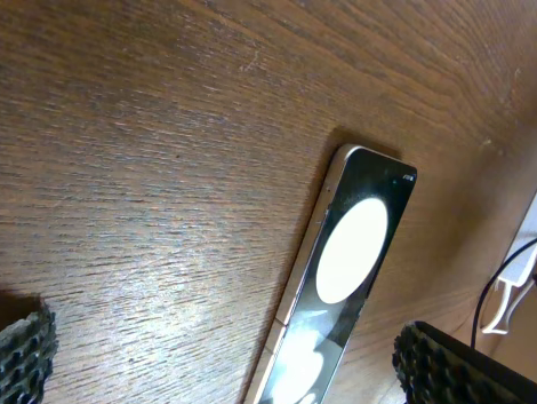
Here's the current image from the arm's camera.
shift to point the gripper at the phone (mm; count left and up as positive): -62, +10
